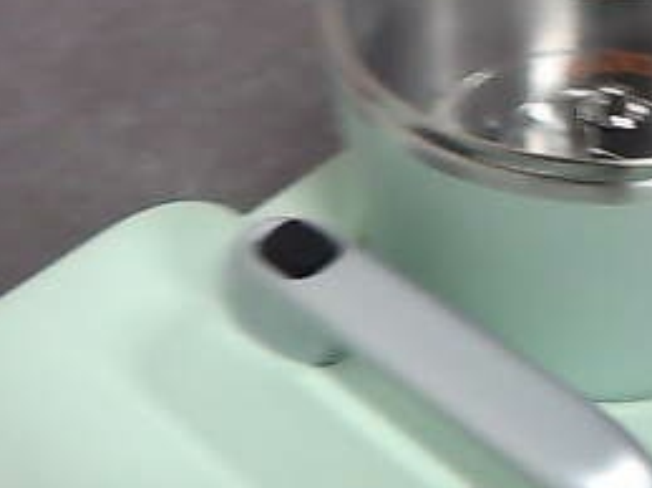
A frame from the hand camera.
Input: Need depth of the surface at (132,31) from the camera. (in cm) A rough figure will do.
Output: 60 cm
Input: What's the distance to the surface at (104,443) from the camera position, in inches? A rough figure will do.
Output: 12 in
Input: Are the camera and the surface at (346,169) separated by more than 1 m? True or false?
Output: false
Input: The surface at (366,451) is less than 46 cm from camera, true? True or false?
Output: true
